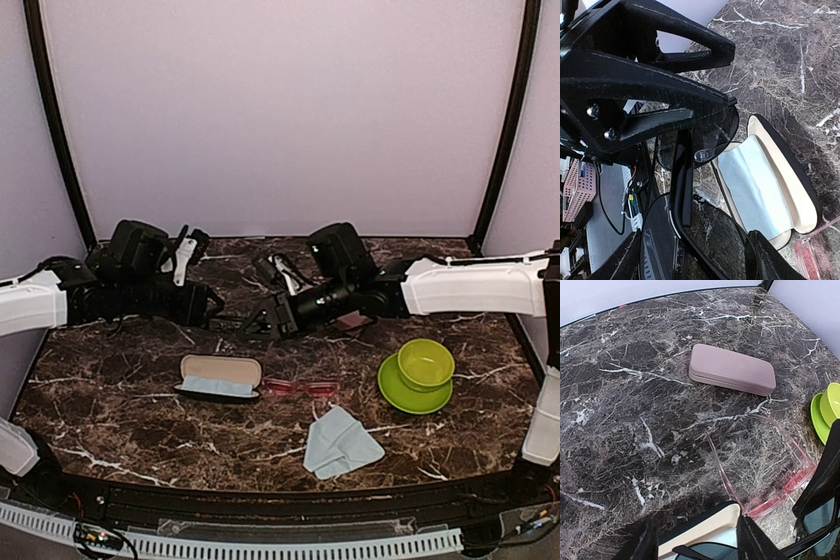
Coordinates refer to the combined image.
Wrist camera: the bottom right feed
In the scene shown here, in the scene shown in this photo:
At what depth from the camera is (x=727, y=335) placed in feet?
1.403

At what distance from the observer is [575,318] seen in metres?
0.370

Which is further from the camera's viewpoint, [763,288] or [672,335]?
[763,288]

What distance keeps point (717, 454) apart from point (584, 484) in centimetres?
19.9

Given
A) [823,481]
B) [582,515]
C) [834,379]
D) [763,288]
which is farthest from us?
[763,288]

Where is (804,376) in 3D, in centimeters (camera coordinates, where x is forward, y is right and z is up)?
(43.3, 25.2, 10.5)

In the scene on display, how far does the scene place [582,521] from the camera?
0.211 m

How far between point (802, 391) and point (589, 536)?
18.85 inches

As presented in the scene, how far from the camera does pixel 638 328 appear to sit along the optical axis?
0.380 m

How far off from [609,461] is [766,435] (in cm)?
25.6

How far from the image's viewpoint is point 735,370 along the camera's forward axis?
13.49 inches

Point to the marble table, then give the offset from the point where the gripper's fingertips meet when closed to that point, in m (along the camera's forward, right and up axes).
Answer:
(599, 426), offset (0.182, -0.150, 0.045)

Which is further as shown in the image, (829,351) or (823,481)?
(829,351)

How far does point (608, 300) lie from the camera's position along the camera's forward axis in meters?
0.390

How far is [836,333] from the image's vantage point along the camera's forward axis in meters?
0.531

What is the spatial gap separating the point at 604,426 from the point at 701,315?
1.136ft

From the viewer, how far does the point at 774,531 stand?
26.4 cm

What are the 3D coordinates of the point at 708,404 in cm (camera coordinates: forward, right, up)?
(33.4, 1.4, 2.7)
